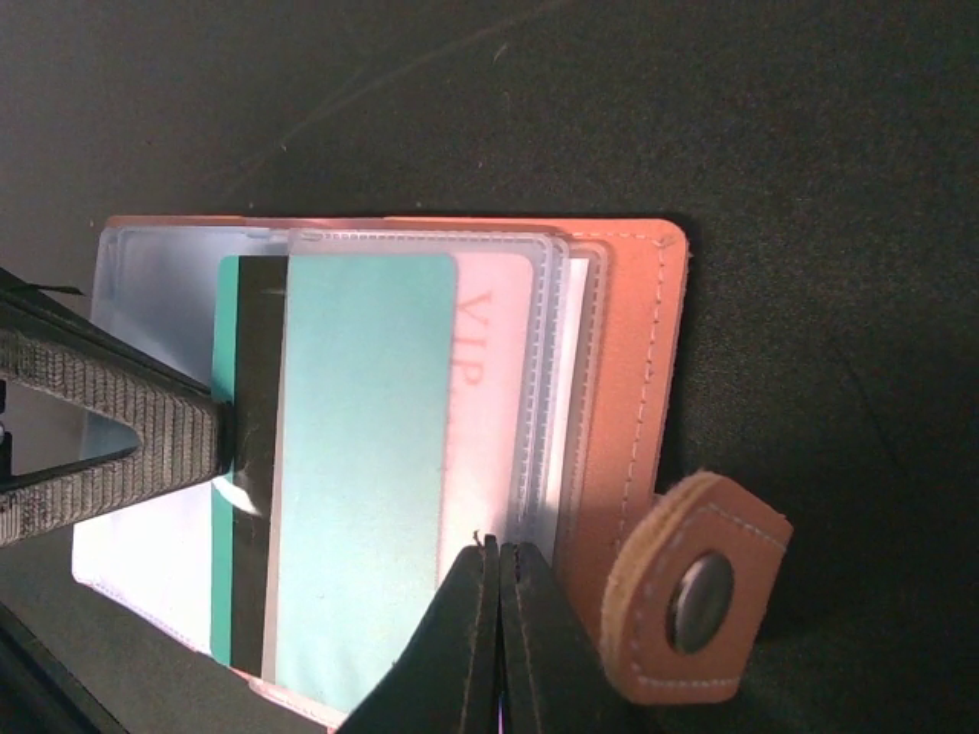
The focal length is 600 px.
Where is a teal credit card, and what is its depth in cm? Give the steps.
Position in the image: (338, 389)
Opposite edges: (312, 699), (339, 256)
Size in pixels = √((339 - 312)² + (699 - 256)²) = 444 px
Actual size ≈ 8.6 cm
Depth = focal length · actual size / size in pixels = 600 · 8.6 / 444 = 11.6 cm
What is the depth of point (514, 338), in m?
0.095
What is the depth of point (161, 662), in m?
0.158
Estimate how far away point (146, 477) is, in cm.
11.5
